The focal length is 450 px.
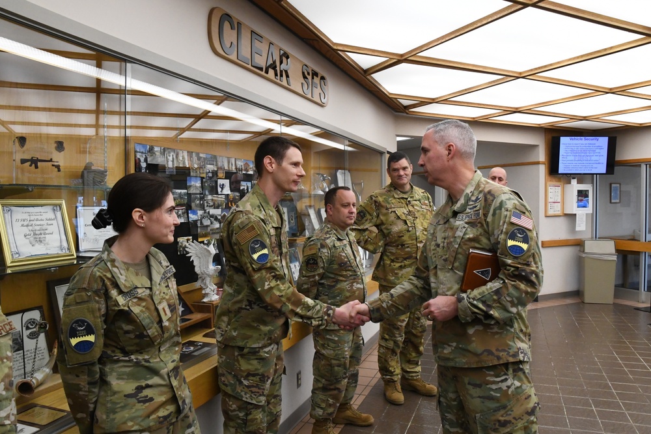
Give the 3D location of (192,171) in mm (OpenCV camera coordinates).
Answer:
(-780, -269, 2631)

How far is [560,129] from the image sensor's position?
8.56m

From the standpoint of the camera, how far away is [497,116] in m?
7.06

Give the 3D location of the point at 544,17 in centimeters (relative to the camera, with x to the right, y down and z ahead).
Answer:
(161, -146, 329)

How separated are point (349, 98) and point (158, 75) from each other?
312 centimetres

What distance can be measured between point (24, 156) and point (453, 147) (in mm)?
1753

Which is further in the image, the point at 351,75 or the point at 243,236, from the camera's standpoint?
the point at 351,75

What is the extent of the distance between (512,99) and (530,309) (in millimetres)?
3688

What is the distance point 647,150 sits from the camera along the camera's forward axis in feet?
26.8

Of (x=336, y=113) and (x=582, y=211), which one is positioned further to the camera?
(x=582, y=211)

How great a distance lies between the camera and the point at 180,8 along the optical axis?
242 centimetres

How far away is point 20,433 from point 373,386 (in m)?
3.09

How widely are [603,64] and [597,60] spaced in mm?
170

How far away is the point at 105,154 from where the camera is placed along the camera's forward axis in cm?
205

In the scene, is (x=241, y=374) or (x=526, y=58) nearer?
(x=241, y=374)

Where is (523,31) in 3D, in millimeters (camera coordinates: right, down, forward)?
(1570, -1467, 3557)

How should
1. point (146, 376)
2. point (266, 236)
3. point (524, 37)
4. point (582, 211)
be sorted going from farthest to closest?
point (582, 211) → point (524, 37) → point (266, 236) → point (146, 376)

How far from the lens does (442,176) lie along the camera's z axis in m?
2.07

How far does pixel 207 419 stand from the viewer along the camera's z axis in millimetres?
2432

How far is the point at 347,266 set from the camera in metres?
3.08

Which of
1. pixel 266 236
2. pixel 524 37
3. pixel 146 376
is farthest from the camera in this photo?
pixel 524 37

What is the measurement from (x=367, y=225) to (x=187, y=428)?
2666mm

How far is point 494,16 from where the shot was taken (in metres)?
3.26
